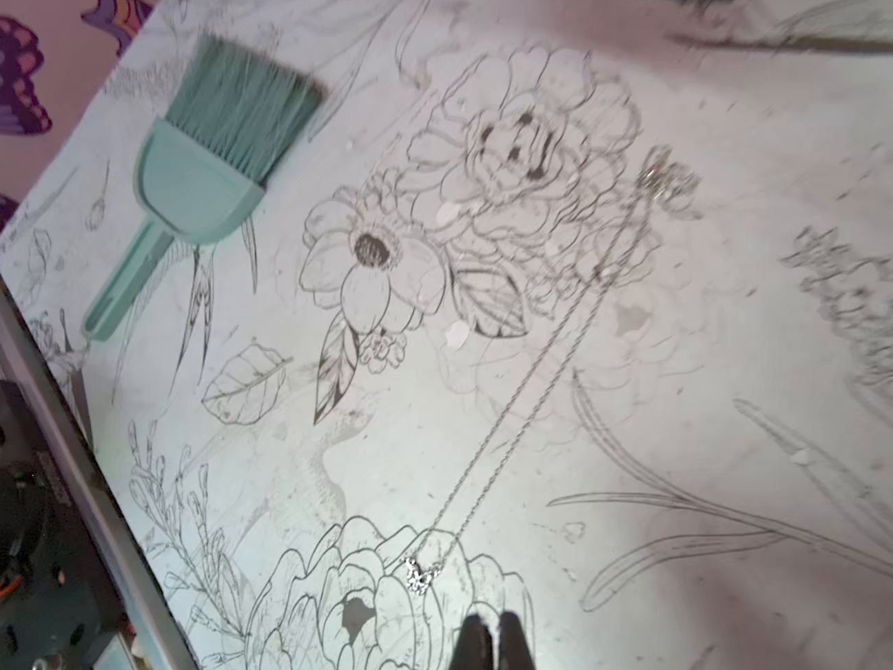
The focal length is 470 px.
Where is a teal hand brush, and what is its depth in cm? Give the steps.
Position in the image: (240, 111)
Edge pixels: (112, 333), (266, 59)
Span in pixels = √((266 − 112)² + (333 − 59)²) = 314 px
True span ≈ 18.2 cm
Distance from the camera = focal length × true span ÷ span in pixels = 470 × 18.2 ÷ 314 = 27.2 cm
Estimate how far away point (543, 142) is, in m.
0.21
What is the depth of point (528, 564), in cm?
16.9
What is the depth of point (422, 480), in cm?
19.1
